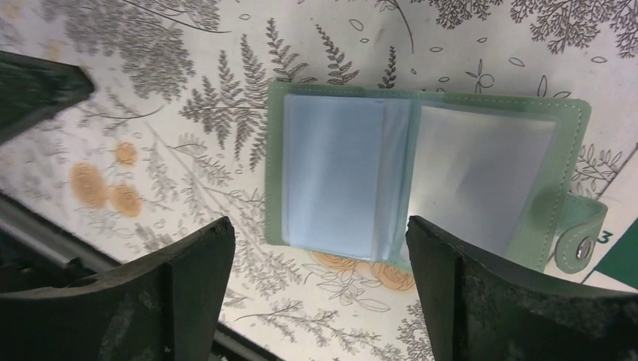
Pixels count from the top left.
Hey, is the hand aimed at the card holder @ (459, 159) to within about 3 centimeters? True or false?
False.
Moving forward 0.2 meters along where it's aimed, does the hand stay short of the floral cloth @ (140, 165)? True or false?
False.
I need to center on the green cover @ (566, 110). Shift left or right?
I'm going with right.
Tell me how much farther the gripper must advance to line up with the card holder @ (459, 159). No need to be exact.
About 1 inch along the axis.
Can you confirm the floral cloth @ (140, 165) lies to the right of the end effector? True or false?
False.
